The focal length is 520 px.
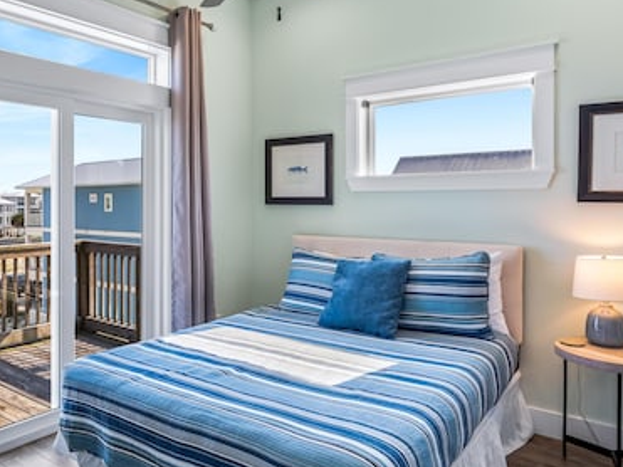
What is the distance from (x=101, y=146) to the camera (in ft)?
10.4

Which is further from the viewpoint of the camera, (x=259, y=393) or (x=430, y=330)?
(x=430, y=330)

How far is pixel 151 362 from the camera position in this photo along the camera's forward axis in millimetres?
2274

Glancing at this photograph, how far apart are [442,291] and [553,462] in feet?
3.33

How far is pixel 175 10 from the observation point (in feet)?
11.2

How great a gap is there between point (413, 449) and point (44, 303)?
7.39 ft

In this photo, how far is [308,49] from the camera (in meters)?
3.94

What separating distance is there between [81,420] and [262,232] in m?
2.36

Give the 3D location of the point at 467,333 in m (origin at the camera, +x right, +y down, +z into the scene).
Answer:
(0.82, 0.53, 2.97)

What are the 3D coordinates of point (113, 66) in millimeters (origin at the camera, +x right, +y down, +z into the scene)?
(-1305, -1101, 3200)

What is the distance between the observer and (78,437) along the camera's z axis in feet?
7.08

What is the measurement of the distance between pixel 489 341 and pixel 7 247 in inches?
105

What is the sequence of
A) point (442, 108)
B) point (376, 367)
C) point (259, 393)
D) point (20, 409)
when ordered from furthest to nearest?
point (442, 108) > point (20, 409) > point (376, 367) > point (259, 393)

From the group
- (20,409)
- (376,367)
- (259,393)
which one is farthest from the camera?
(20,409)

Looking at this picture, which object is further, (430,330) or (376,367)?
(430,330)

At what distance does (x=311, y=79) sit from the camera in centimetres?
395

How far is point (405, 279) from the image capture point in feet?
10.1

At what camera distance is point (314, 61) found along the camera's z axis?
3.92 m

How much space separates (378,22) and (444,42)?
50cm

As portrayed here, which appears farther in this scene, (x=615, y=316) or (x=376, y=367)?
(x=615, y=316)

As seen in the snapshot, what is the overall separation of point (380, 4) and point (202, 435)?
3069 mm

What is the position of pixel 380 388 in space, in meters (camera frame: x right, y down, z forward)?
(0.25, 0.60, 2.11)

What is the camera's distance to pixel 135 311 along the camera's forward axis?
11.7 feet
